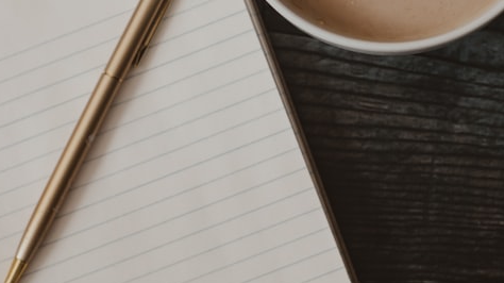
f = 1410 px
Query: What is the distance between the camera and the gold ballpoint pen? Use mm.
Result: Approx. 489 millimeters
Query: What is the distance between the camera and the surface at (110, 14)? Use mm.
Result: Approx. 497 millimeters
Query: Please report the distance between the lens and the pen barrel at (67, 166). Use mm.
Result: Approx. 488 millimeters
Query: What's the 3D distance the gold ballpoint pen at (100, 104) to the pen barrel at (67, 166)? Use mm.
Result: Approx. 24 millimeters
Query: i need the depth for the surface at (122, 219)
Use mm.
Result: Approx. 495 millimeters
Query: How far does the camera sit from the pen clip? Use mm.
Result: Approx. 493 millimeters
